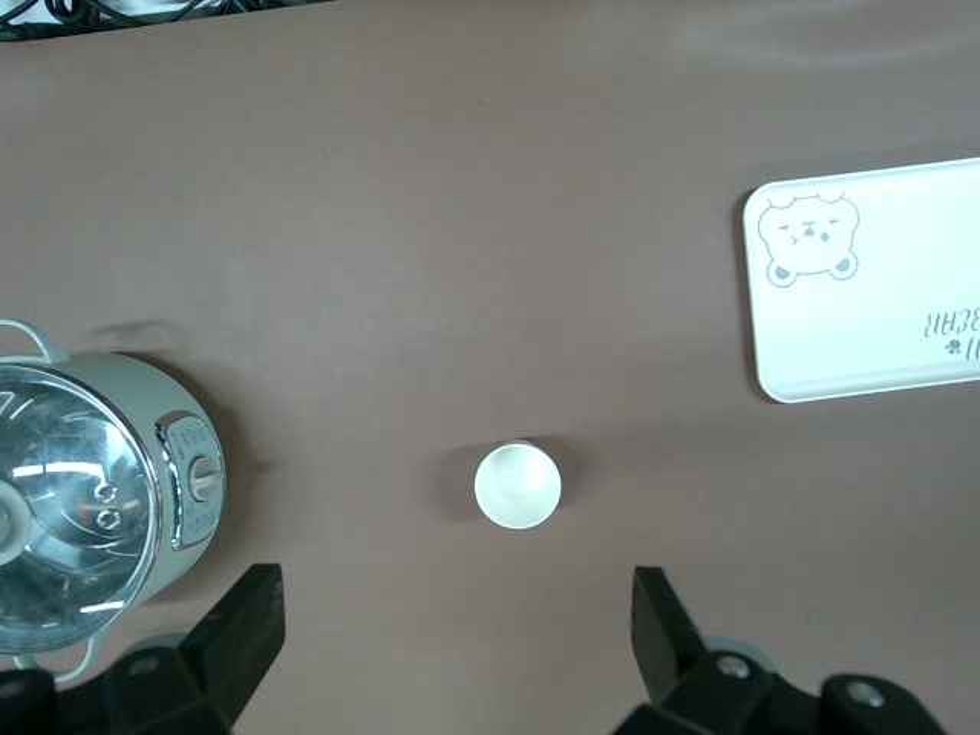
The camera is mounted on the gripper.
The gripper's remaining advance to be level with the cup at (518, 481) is 41 centimeters.
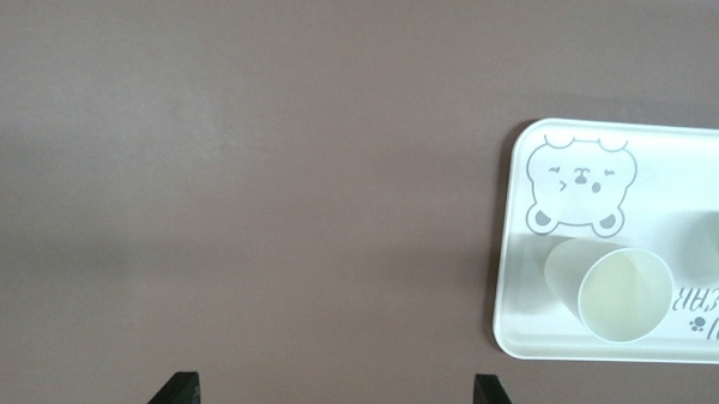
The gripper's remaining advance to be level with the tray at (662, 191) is 27 centimeters.
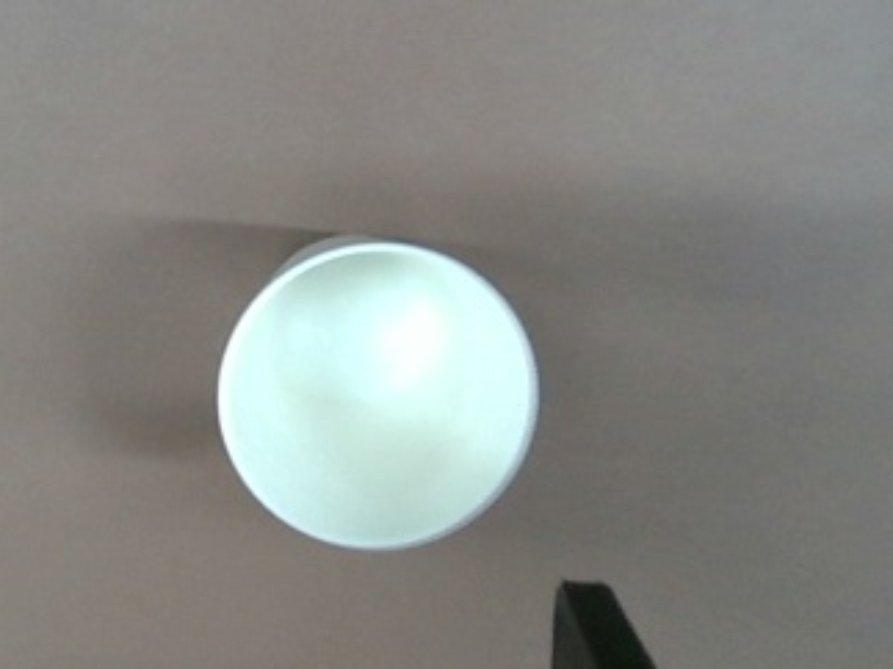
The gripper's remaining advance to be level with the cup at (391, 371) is 16 centimeters.
